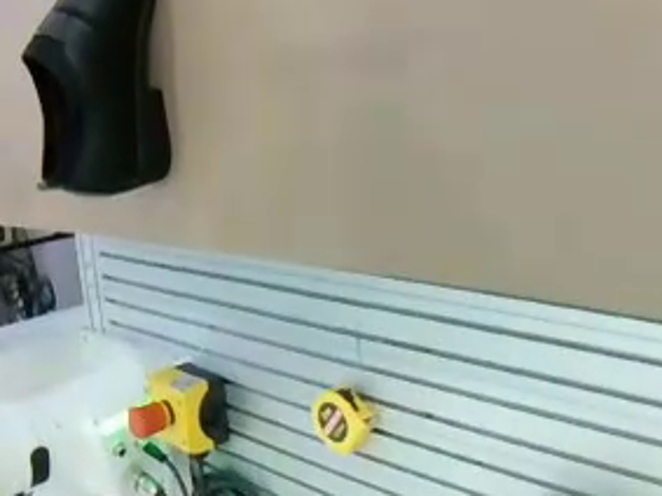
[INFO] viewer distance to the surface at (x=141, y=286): 40.1 in
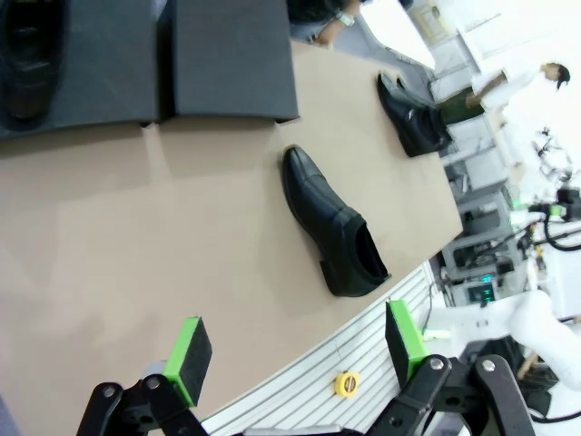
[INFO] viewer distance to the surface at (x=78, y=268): 12.3 in
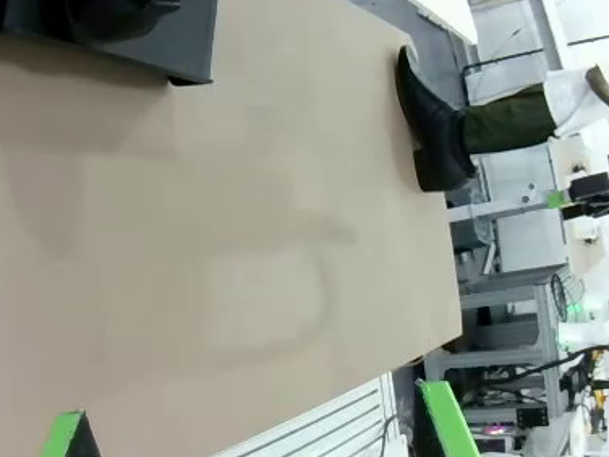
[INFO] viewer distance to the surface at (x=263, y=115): 27.4 in
